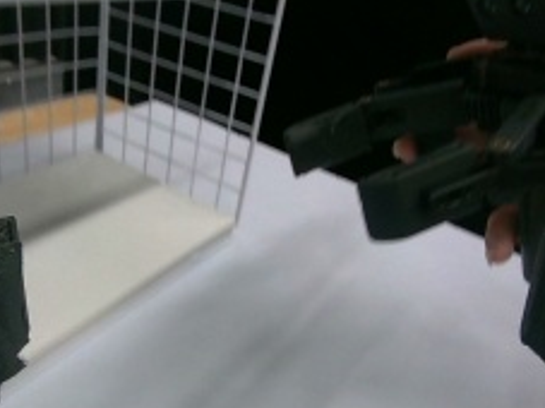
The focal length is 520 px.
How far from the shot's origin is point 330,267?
0.415 metres

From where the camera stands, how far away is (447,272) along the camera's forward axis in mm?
448

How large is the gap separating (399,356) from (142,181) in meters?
0.244

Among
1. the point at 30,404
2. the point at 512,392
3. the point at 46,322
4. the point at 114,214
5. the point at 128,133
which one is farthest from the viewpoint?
the point at 128,133

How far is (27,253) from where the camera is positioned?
32.0 centimetres

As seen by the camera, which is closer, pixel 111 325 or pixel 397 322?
pixel 111 325

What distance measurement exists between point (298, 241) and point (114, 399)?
0.712ft

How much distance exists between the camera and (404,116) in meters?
0.258

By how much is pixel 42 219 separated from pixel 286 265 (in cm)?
18.4

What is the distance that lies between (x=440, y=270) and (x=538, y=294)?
1.225ft

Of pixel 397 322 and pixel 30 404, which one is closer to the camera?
pixel 30 404

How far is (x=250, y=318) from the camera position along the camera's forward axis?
0.341 metres

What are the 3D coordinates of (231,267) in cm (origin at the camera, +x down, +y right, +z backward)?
(4.8, -3.1, -38.6)

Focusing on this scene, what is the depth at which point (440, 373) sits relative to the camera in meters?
0.338

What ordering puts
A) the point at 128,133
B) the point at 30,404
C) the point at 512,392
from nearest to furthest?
the point at 30,404, the point at 512,392, the point at 128,133

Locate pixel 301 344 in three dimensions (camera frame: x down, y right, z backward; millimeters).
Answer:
(90, 18, -331)

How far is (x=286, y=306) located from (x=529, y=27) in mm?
219

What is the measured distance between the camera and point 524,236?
0.258 m

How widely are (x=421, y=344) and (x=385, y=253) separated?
0.107m

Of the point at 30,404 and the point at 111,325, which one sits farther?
the point at 111,325

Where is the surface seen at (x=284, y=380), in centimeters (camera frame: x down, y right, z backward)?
(10.3, 0.7, -30.1)

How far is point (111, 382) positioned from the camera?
0.882 ft

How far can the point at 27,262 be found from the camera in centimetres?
31.2
